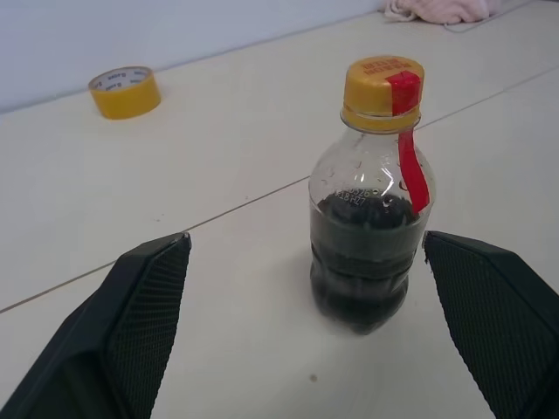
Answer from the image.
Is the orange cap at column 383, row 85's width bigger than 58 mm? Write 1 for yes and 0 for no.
0

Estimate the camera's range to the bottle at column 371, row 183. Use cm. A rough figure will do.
Around 15 cm.

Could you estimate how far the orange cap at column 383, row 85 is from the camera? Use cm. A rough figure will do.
Looks like 12 cm.

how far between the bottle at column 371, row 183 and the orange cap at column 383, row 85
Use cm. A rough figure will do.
It's about 4 cm.

